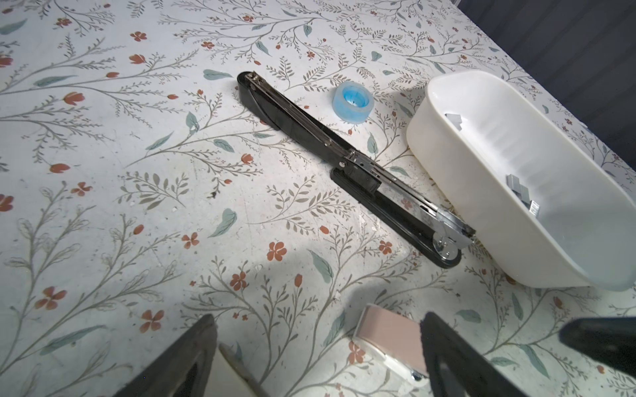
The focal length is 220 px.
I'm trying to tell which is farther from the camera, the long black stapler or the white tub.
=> white tub
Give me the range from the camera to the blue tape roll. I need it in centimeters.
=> 29.3
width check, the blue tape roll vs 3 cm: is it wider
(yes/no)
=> Yes
